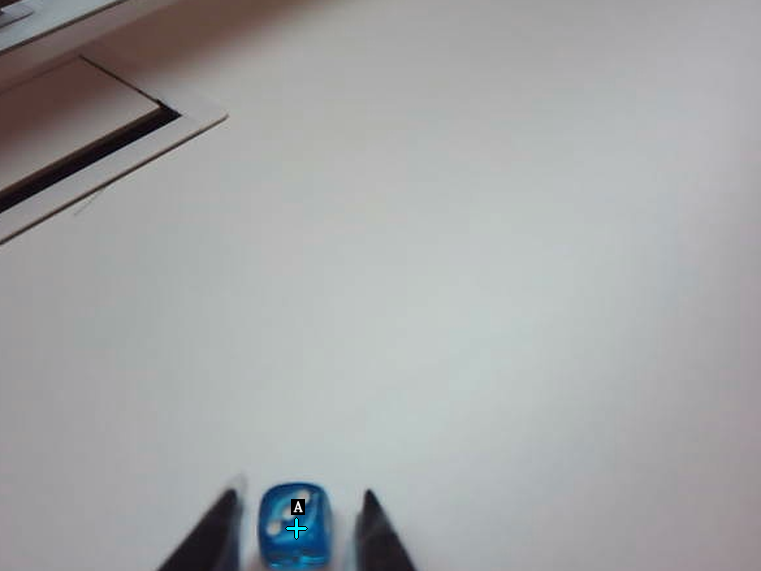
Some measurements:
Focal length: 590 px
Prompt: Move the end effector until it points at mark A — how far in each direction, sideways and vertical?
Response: 0.1 cm left, 0.5 cm down

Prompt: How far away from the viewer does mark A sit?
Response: 9.8 cm

